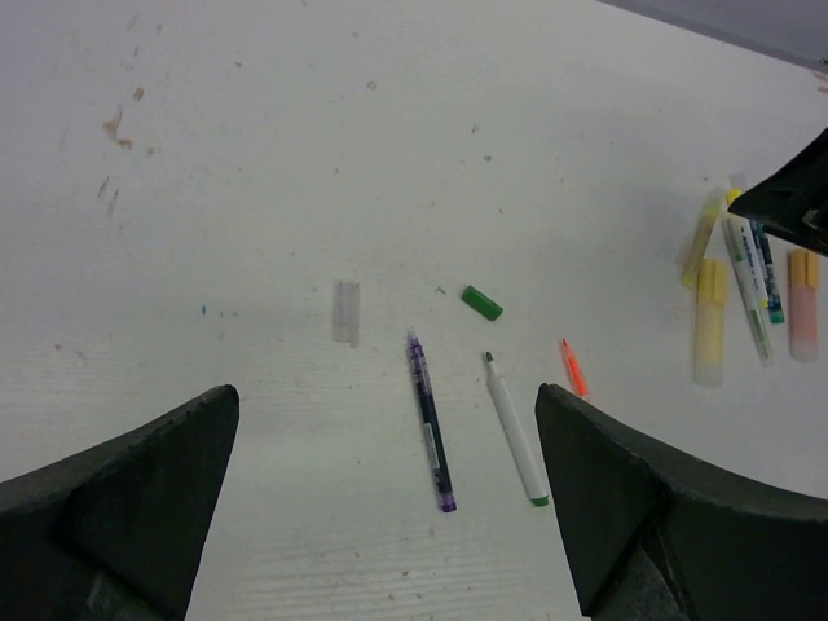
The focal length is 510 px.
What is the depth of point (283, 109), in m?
0.36
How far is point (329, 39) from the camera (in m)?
0.39
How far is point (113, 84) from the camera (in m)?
0.32
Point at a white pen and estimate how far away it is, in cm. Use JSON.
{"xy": [536, 485], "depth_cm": 34.6}
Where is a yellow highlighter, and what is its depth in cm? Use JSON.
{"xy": [712, 291], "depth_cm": 44.6}
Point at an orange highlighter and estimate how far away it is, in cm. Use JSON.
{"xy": [573, 375], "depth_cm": 38.5}
